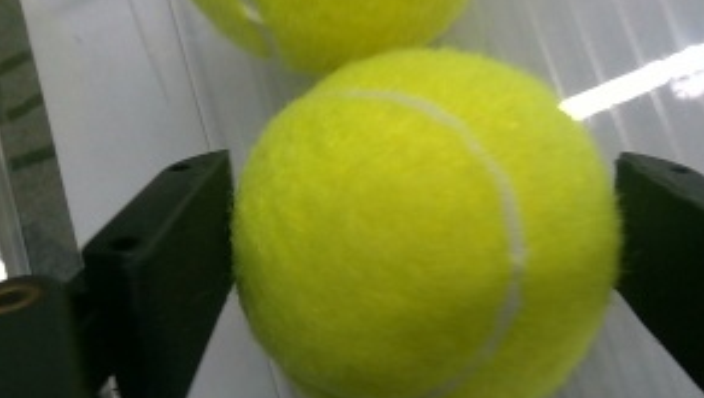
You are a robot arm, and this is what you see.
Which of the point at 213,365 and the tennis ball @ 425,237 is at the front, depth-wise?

the tennis ball @ 425,237

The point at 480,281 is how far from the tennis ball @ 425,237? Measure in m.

0.010m

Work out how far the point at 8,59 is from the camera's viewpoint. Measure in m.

0.169m

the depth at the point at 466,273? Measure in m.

0.071m

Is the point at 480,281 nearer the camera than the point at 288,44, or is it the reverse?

the point at 480,281

